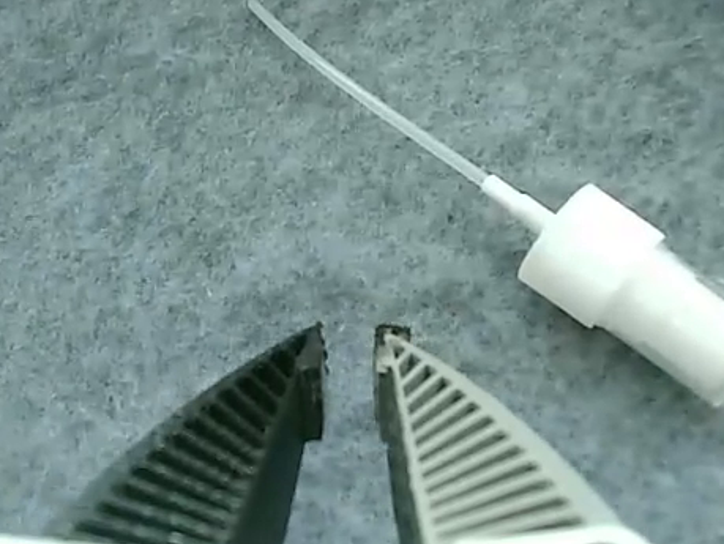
The estimated distance from the surface at (x=511, y=276) to the surface at (x=611, y=142) is 36 mm.
The estimated distance from the surface at (x=265, y=320) to the surface at (x=567, y=404) is 71 mm.
The estimated distance from the surface at (x=120, y=57) to the surface at (x=84, y=73) is 13 mm.
The distance between the lens and the surface at (x=611, y=142) is 153 mm.
Judging by eye, the surface at (x=567, y=404) is 146 mm from the camera.
The surface at (x=265, y=320) sits 172 mm from the camera.
The distance from the camera to the surface at (x=511, y=276) is 154 mm.
Of the surface at (x=120, y=57) and the surface at (x=677, y=497), the camera is farther from the surface at (x=120, y=57).
